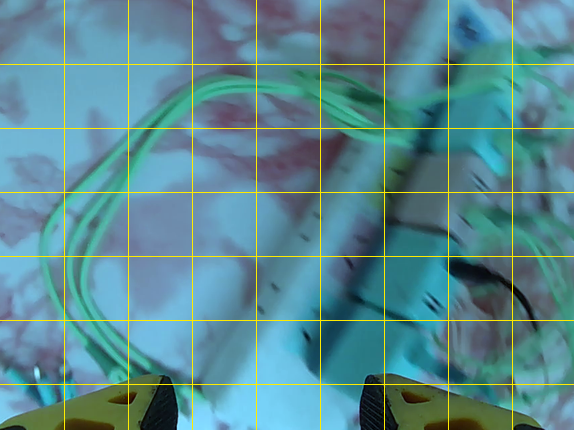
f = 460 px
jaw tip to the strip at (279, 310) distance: 11.3 cm.
